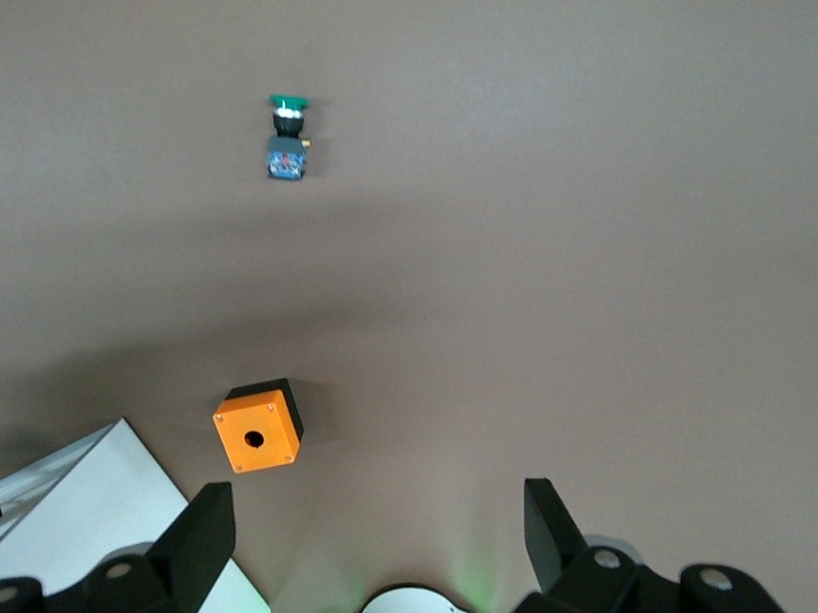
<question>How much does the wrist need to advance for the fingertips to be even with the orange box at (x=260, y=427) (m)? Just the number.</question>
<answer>0.368</answer>
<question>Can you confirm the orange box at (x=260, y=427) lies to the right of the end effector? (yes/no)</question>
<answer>no</answer>
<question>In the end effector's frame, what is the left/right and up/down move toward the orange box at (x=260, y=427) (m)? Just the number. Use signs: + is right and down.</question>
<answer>-0.152, 0.114</answer>
